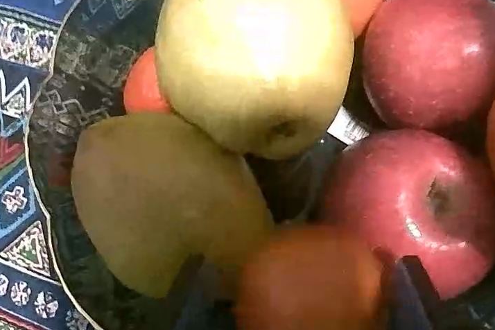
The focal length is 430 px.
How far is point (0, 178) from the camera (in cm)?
17.5
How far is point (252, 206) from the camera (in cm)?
13.9
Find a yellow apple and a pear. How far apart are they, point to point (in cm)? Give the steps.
Yellow apple: pixel (255, 48), depth ≈ 11.7 cm
Pear: pixel (158, 200), depth ≈ 11.9 cm
Gap in the image plane ≈ 5.2 cm
Depth gap = 11.9 - 11.7 = 0.2 cm
Straight-line distance = sqrt(gap in the image plane^2 + depth gap^2) = sqrt(5.2^2 + 0.2^2) = 5.2 cm
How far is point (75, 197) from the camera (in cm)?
12.0
